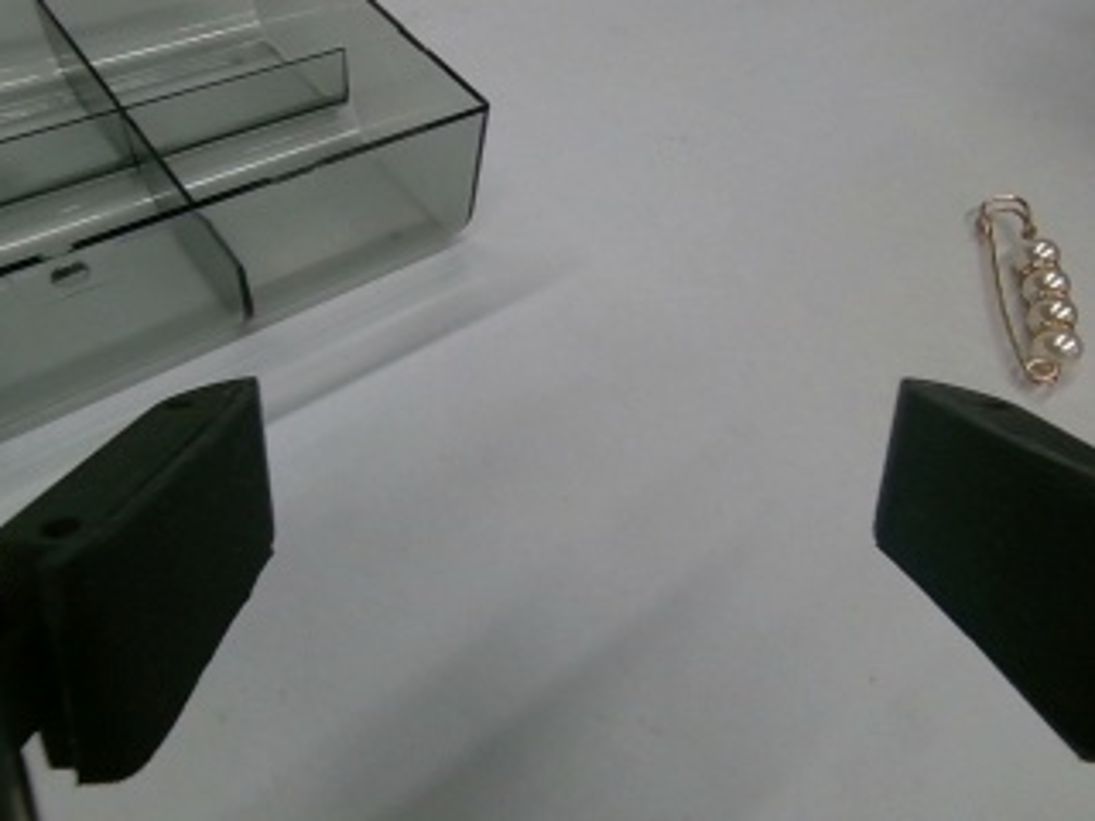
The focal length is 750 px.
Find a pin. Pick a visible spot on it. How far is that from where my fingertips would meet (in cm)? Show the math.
Where the fingertips would meet: at (593, 424), depth: about 11.2 cm
Pin: at (1038, 299), depth: about 21.5 cm
Forward = object depth - fingertip depth = 21.5 - 11.2 = 10.3 cm
Right of the fingertips: about 13.9 cm
Down from the fingertips: about -3.5 cm
Total distance = sqrt(forward^2 + right^2 + down^2) = sqrt(10.3^2 + 13.9^2 + (-3.5)^2) = 17.7 cm
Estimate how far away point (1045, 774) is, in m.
0.141
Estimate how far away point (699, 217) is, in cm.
21.7
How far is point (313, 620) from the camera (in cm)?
13.8
